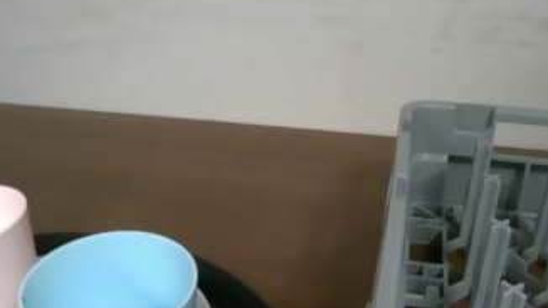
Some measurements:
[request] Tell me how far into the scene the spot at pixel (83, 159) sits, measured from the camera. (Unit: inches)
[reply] roughly 22.8 in
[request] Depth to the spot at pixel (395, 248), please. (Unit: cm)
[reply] roughly 24.6 cm
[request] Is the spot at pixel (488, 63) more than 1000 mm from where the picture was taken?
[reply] no
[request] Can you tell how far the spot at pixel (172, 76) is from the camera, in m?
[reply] roughly 0.658 m
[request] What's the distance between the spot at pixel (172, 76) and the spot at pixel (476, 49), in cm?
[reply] roughly 34.2 cm
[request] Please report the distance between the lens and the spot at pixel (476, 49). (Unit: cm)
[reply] roughly 56.3 cm
